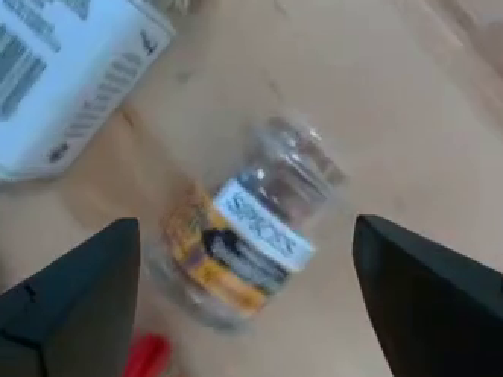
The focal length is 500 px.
> A puck slides from the barcode label near (78, 28) horizontally toward the right border of the image. Will it go over the image's central vertical line?
Yes
> Zoomed in at the bottom of this image and scrolling up, which of the small spice jar near (243, 231) or the barcode label near (78, 28) comes into view first?
The small spice jar
> In which direction, leftward or rightward from the camera, would a sideways sweep of the barcode label near (78, 28) bring it into contact with the small spice jar near (243, 231)?
Rightward
